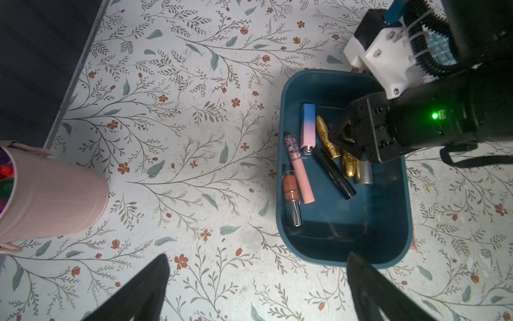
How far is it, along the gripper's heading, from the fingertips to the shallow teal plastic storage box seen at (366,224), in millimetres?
140 millimetres.
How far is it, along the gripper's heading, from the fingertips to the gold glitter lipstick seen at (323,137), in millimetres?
212 millimetres.
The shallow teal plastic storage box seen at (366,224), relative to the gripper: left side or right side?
Right.
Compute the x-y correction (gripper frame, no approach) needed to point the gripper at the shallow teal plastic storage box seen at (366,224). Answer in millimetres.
167 millimetres right and 117 millimetres down.
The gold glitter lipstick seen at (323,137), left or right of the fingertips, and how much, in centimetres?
10.8 centimetres right.
